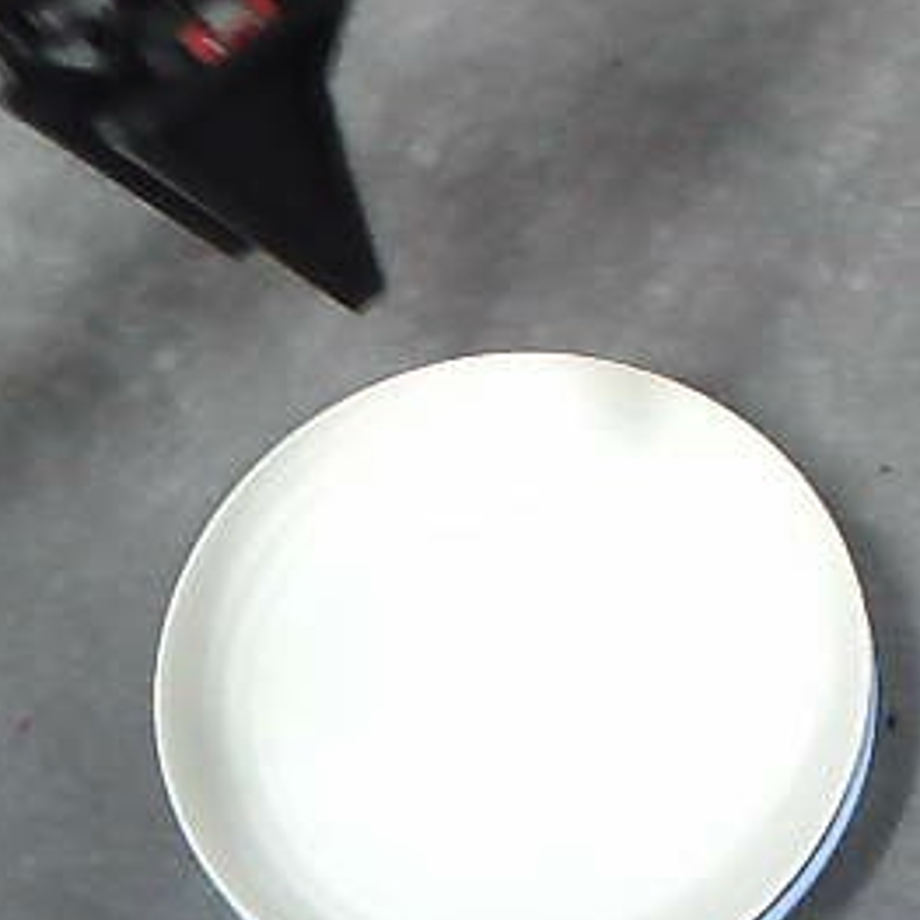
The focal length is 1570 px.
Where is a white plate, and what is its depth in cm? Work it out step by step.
Location: (515, 683)
Edges: (162, 766), (867, 618)
Apparent size = √((867 − 162)² + (766 − 618)²) = 720 px
Real size ≈ 20.3 cm
Distance from the camera = focal length × real size / apparent size = 1570 × 20.3 / 720 = 44.3 cm
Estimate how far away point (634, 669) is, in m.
0.47
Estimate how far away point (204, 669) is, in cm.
47.8
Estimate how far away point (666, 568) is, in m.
0.48
